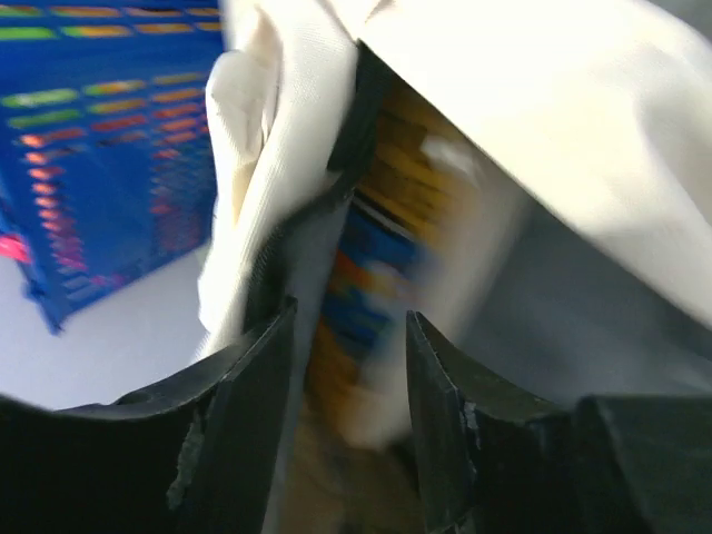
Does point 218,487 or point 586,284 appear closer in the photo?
point 218,487

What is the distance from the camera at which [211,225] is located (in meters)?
0.559

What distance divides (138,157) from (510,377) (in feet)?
1.043

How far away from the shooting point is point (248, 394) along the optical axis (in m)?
0.091

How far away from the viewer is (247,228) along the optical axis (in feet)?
0.508

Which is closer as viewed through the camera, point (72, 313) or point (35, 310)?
point (72, 313)

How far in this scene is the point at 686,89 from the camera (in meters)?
0.118

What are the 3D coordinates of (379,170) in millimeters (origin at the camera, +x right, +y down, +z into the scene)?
(7, -41, 193)

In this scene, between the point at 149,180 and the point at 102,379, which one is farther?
the point at 102,379

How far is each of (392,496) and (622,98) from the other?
0.771 feet

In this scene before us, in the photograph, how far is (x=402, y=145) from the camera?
0.185 metres

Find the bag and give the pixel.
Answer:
(534, 100)

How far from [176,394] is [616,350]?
0.548 feet

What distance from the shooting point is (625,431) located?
0.104 feet

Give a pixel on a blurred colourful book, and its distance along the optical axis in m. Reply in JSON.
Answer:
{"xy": [378, 256], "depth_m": 0.207}

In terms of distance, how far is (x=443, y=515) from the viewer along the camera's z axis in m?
0.074

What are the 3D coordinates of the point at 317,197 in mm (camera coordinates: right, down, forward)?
(-18, -25, 165)

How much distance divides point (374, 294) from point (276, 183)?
3.35 inches

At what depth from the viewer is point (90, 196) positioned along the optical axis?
344mm
